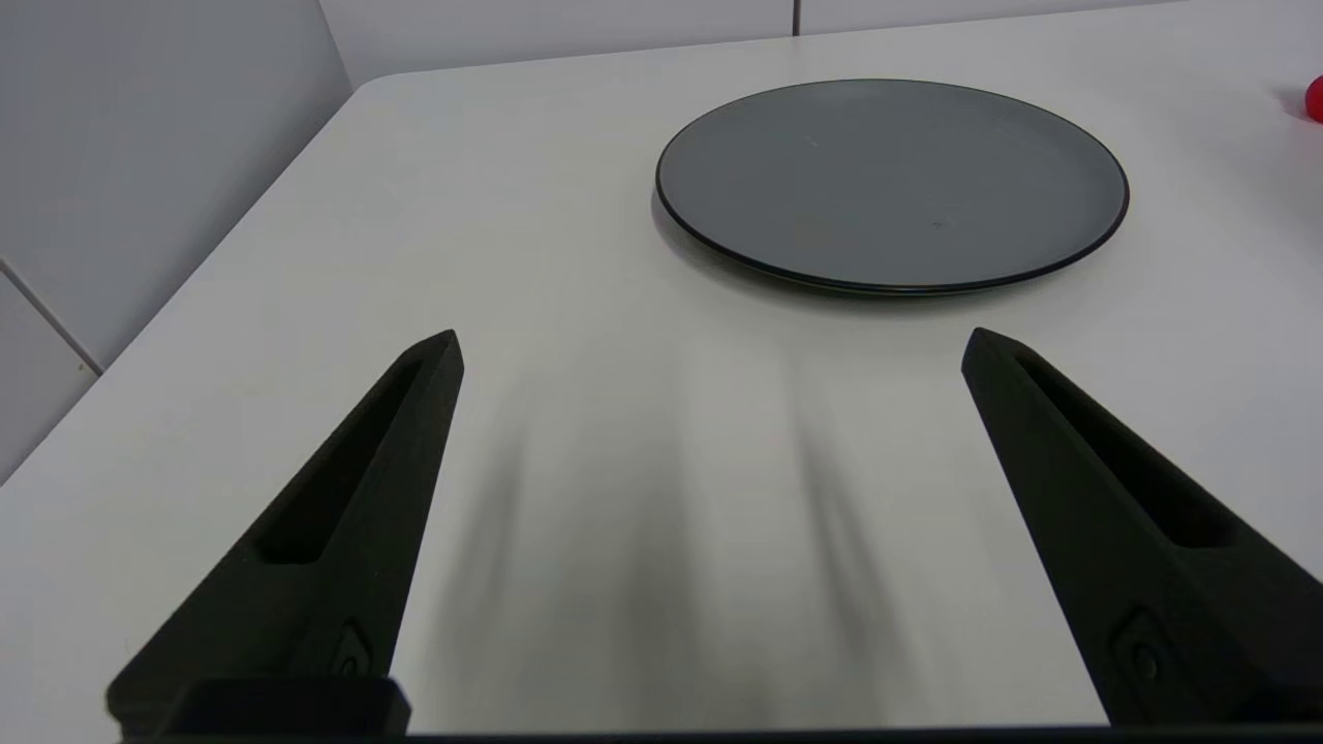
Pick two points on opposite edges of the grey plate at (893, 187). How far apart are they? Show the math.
Real span: about 22.2 cm
Opposite edges: (656, 177), (1128, 195)
Span in the image = sqrt((1128 - 656)^2 + (195 - 177)^2) = 472 px
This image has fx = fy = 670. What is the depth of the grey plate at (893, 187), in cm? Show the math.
Distance = focal length * real span / span in the image = 670 * 22.2 / 472 = 31.5 cm
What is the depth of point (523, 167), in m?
0.421
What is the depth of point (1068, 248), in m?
0.282
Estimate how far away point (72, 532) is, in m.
0.231
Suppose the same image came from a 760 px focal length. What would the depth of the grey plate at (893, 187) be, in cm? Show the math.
Distance = focal length * real span / span in the image = 760 * 22.2 / 472 = 35.7 cm
